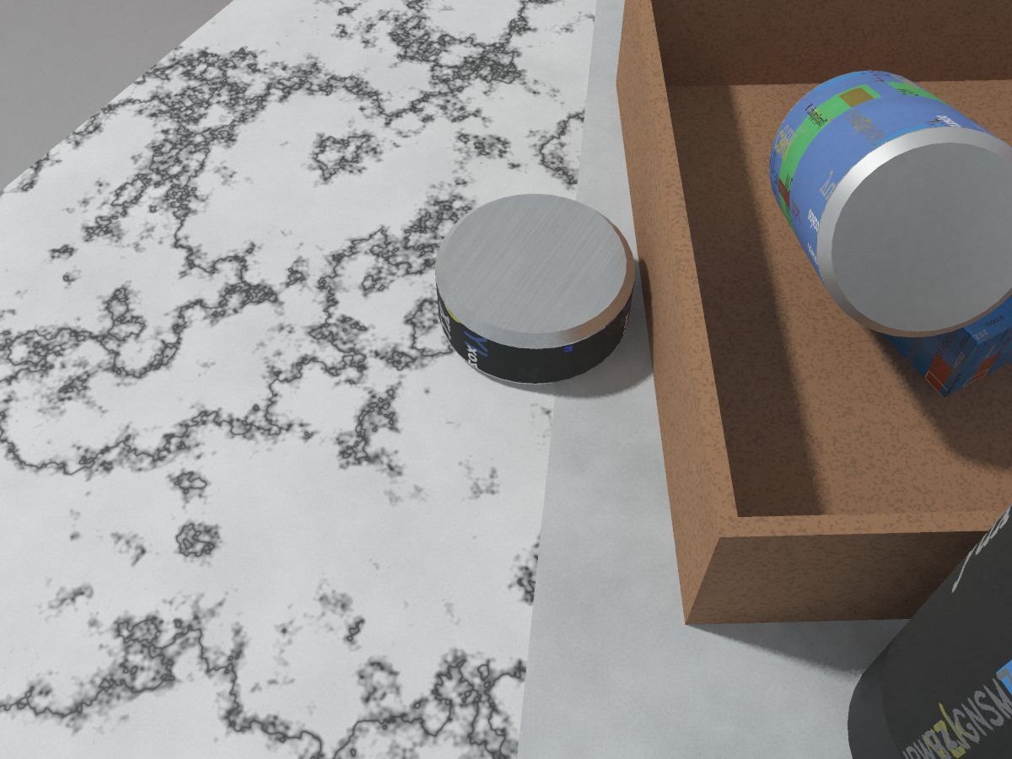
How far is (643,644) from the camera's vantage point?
377 mm

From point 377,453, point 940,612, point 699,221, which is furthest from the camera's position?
point 699,221

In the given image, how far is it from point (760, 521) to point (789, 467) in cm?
9.9

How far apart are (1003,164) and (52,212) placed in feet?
1.36

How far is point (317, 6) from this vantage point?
0.59 meters

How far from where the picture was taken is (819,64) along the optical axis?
533 millimetres

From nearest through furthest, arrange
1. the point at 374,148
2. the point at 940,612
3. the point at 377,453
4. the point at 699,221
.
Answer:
the point at 940,612 < the point at 377,453 < the point at 699,221 < the point at 374,148

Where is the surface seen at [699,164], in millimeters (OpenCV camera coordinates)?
(96, -106, 510)

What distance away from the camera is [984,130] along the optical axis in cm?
33.8

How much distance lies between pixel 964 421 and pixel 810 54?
21.3 cm

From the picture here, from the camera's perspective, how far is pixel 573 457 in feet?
1.38

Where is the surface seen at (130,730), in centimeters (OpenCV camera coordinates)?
(-13.2, 12.3, 36.0)

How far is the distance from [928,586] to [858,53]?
11.67 inches

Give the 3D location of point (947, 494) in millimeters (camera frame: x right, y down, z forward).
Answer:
(175, 46, 407)

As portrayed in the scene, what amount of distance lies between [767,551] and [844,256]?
0.10 meters

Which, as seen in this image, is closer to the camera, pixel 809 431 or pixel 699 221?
pixel 809 431

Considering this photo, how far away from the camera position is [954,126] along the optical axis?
13.02 inches

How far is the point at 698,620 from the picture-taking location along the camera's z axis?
37.7 centimetres

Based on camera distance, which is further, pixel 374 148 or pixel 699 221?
pixel 374 148

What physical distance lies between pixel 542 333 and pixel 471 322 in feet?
0.10

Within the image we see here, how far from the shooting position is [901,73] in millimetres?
539

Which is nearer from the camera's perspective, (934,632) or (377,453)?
(934,632)

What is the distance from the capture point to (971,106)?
0.53 meters
